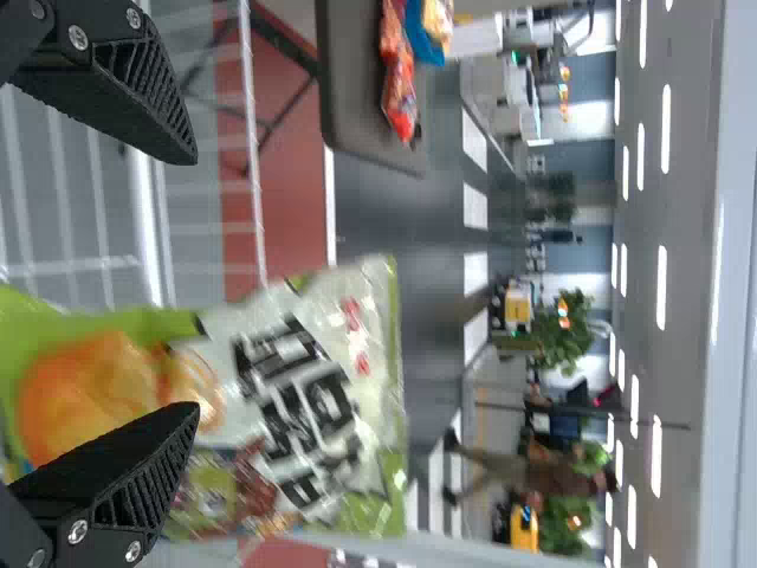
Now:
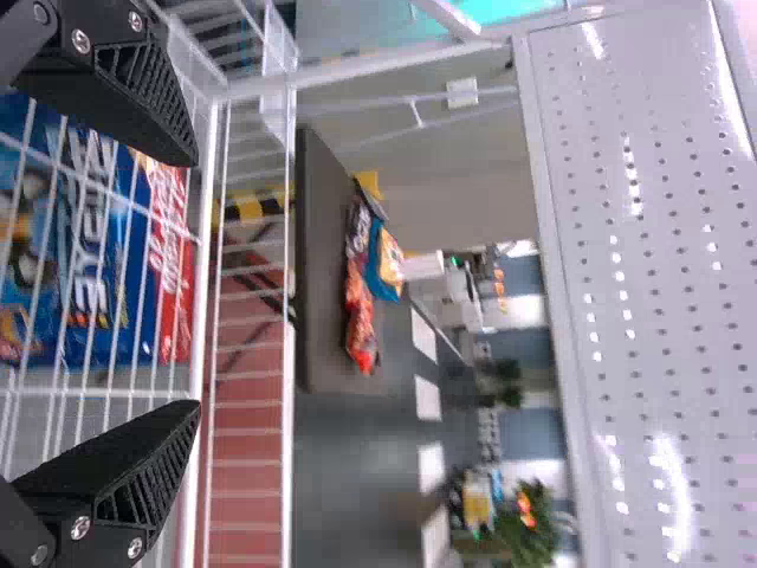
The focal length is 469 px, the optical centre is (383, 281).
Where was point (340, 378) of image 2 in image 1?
[375, 142]
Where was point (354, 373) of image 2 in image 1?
[391, 140]
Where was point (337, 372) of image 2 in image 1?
[372, 135]
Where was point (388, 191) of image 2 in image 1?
out of view
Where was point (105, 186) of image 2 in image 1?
out of view
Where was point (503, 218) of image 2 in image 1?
out of view
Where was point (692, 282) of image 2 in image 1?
out of view
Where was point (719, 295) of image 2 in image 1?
out of view
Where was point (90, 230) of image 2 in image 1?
out of view
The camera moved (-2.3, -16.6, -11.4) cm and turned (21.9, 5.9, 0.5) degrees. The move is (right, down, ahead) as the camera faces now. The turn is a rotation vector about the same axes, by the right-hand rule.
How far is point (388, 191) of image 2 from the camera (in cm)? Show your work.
Match in image 1: out of view, so can't triangulate
Depth by eye ≈ 183.5 cm
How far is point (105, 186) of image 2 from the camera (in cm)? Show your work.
Match in image 1: out of view, so can't triangulate
Depth by eye ≈ 43.5 cm
